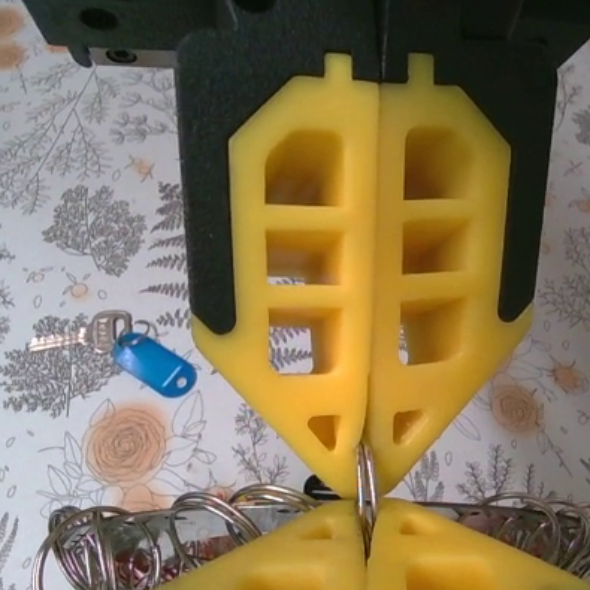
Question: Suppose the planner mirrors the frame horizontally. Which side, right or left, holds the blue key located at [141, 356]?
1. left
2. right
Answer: 2

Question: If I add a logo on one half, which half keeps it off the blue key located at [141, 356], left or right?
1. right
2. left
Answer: 1

